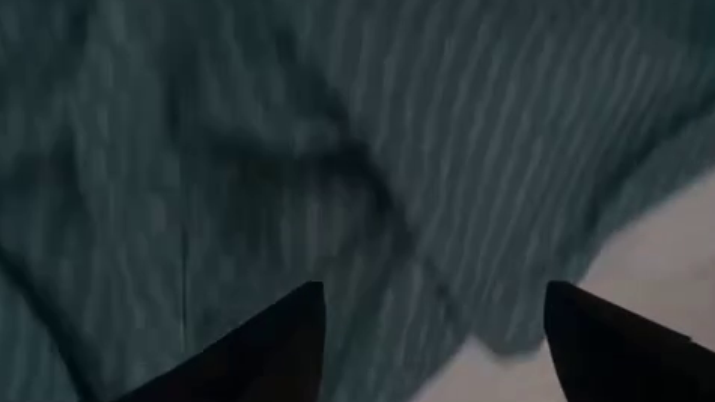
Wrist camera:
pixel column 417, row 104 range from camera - 6.3 inches.
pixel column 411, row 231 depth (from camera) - 6.8 inches.
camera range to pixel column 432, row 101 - 6.3 inches.
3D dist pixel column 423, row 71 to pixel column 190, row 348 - 4.8 inches.
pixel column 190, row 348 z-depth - 6.7 inches.
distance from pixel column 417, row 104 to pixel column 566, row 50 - 2.2 inches.
